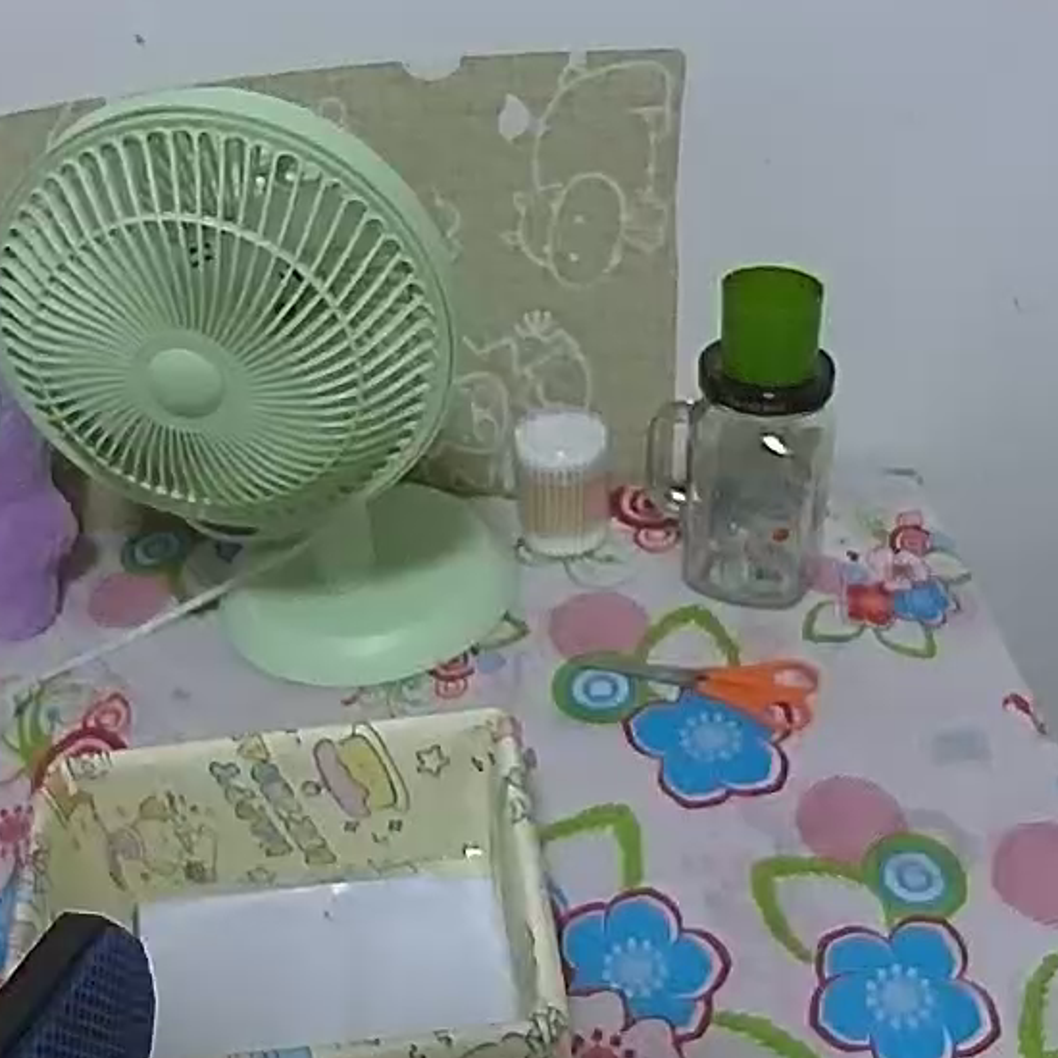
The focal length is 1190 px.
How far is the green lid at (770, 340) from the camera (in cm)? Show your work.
Real size ≈ 6.3 cm
Opposite edges: (769, 389), (773, 266)
Apparent size = sqrt((773 - 769)^2 + (389 - 266)^2) = 123 px
Depth = focal length * real size / apparent size = 1190 * 6.3 / 123 = 61.0 cm
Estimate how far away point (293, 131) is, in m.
0.413
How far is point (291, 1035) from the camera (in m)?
0.449
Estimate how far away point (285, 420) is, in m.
0.478
